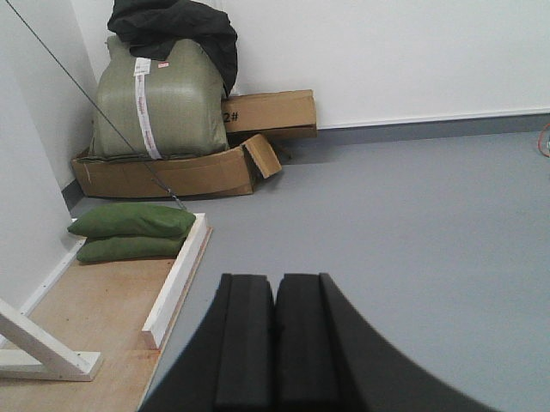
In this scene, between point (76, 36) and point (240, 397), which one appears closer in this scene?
point (240, 397)

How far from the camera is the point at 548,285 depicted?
4.330ft

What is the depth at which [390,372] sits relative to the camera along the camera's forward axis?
0.283ft

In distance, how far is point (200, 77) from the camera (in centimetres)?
196.1

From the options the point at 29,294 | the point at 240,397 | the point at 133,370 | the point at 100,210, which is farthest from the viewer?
the point at 100,210

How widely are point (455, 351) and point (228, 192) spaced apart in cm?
123.8

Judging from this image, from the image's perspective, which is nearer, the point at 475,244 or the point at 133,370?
the point at 133,370

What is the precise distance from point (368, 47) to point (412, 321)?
1.466 meters

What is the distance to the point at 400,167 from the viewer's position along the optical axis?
212.5 cm

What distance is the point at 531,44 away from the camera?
210.5cm

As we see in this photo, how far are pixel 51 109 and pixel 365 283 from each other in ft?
5.506

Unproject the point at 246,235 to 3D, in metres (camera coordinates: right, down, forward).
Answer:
(-0.117, 0.183, 1.763)

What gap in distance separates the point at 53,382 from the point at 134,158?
1034 mm

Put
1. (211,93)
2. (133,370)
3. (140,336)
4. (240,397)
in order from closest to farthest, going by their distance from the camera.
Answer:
(240,397) < (133,370) < (140,336) < (211,93)

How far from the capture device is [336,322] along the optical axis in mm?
106

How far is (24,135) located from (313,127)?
4.082 ft

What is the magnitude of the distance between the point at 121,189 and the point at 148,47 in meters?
0.694

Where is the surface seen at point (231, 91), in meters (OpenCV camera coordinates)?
(-0.240, -0.565, 2.394)

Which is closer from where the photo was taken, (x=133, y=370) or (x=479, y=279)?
(x=133, y=370)

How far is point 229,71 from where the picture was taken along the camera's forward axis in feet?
7.088

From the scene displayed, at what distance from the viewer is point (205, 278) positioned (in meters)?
1.547

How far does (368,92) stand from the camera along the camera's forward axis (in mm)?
2313

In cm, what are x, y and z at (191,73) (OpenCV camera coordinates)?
(-37.9, -54.1, 194.8)
